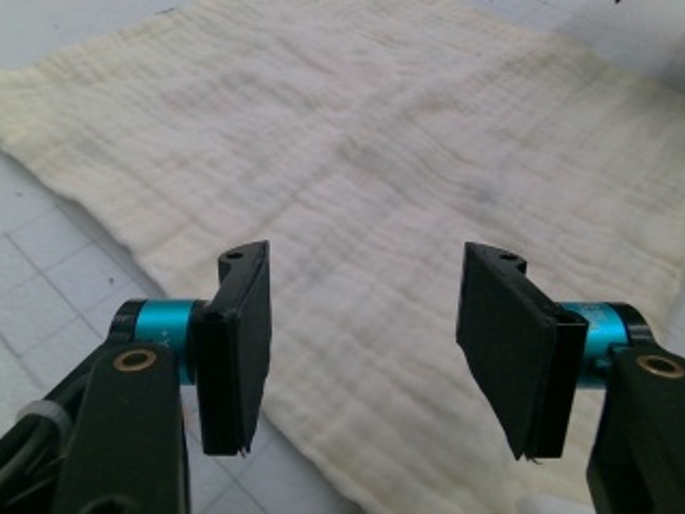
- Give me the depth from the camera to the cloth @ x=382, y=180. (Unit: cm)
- 20.3 cm
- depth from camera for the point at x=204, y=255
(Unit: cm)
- 16.5 cm
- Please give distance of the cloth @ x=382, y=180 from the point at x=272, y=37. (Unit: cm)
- 13.4 cm
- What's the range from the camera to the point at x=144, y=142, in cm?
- 19.9 cm
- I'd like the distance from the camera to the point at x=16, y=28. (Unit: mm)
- 246 mm
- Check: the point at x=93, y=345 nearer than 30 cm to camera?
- Yes
